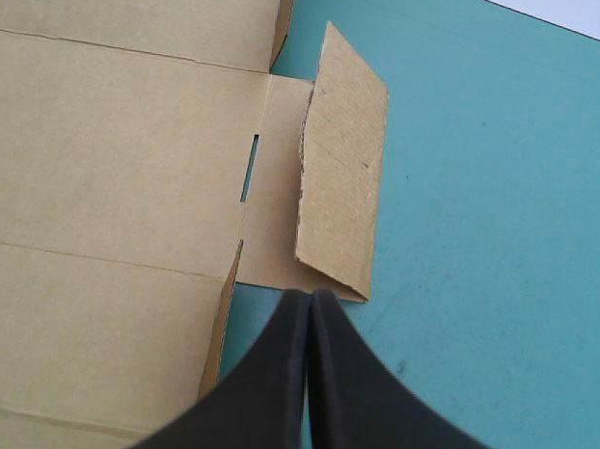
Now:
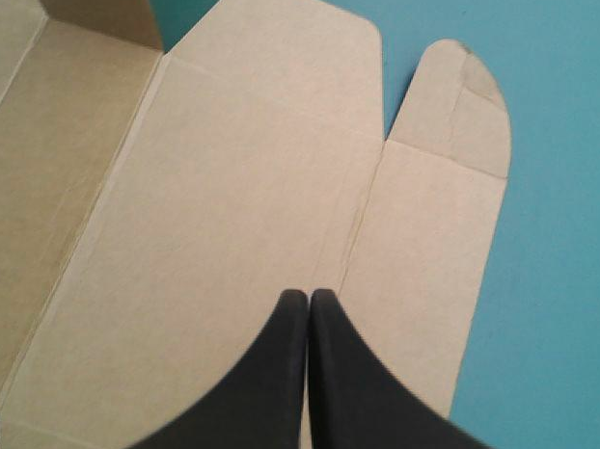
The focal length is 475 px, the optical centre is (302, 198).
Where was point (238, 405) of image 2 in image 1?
on the gripper
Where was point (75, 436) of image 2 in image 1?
out of view
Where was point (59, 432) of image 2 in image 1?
out of view
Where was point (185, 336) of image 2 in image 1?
out of view
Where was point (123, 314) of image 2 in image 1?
out of view
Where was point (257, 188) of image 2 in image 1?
hidden
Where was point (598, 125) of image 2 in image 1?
out of view
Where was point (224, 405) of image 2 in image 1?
on the gripper
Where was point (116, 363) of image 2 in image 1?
out of view
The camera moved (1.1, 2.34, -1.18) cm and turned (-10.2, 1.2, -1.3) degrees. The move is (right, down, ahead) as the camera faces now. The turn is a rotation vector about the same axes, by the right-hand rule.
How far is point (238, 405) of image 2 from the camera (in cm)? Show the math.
In image 1: it moves with the camera, so can't triangulate
Estimated depth ≈ 7.0 cm
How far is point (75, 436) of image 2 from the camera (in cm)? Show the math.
In image 1: out of view, so can't triangulate
Estimated depth ≈ 31.6 cm
